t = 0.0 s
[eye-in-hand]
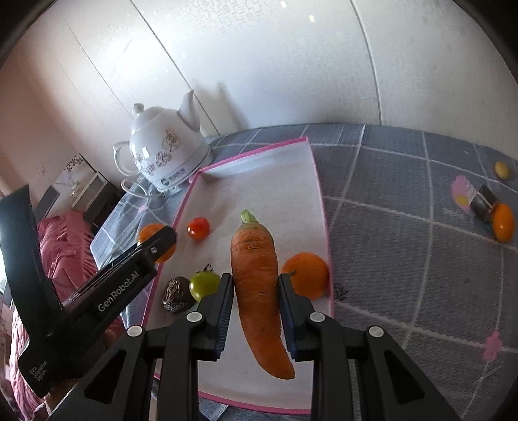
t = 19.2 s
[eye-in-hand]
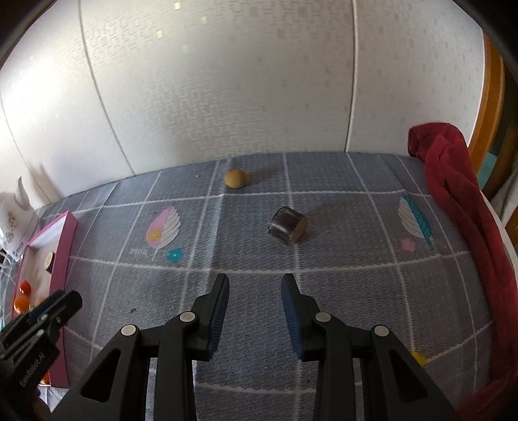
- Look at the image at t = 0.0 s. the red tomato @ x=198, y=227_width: 3.2 centimetres.
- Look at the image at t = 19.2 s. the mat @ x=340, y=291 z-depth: 15.8 centimetres.
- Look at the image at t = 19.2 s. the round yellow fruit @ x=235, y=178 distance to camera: 24.7 centimetres.
